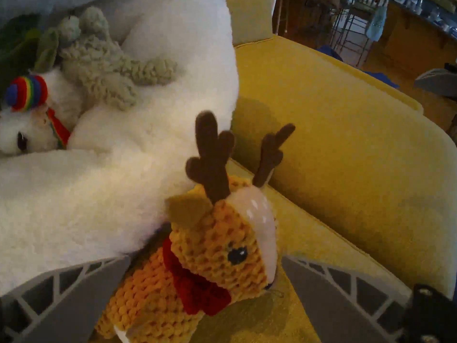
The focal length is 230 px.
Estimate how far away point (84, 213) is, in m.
0.130
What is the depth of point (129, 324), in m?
0.134
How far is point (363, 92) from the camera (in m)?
0.514
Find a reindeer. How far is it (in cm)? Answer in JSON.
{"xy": [217, 260], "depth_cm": 12.2}
